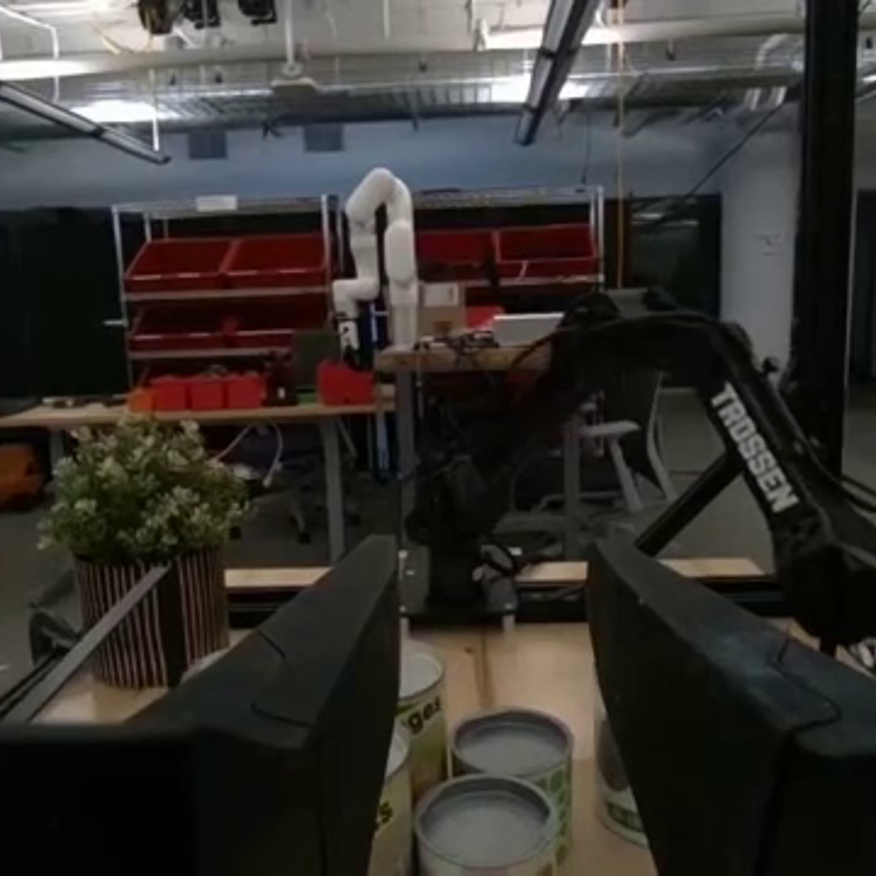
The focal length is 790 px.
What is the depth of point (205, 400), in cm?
306.0
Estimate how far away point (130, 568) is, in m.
0.683
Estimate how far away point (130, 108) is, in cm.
479.7
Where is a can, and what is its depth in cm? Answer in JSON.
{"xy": [485, 816], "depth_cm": 37.0}
